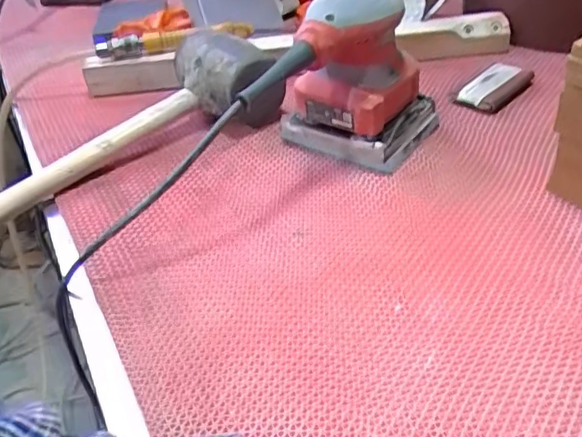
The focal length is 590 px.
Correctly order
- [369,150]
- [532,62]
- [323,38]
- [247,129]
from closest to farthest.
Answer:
1. [323,38]
2. [369,150]
3. [247,129]
4. [532,62]

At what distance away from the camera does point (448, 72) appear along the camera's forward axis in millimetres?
659

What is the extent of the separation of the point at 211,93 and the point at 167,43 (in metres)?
0.15

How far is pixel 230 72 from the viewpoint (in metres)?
0.57

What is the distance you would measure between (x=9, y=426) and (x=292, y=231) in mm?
301

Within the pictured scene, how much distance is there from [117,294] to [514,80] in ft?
1.45

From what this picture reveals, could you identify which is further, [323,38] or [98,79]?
[98,79]

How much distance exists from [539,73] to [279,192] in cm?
32.3

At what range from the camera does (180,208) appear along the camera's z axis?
19.95 inches

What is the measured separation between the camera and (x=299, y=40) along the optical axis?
1.486 feet

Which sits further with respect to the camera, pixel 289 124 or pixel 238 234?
pixel 289 124

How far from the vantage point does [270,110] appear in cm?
59.2

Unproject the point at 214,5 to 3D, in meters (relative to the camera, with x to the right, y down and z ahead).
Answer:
(-0.107, -0.297, 0.824)

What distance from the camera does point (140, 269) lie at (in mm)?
453

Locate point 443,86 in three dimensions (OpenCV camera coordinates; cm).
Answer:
(16.2, -14.0, 62.8)

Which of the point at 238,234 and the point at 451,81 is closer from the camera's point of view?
the point at 238,234

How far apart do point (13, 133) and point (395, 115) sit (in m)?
0.55

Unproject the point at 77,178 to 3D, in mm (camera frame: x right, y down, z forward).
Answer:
(-201, -38, 556)

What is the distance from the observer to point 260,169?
0.55 meters

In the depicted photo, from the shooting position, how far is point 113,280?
447mm

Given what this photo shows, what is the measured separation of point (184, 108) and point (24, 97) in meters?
0.24

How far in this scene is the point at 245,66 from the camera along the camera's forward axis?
0.56 metres

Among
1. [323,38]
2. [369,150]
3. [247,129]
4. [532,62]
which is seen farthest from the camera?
[532,62]
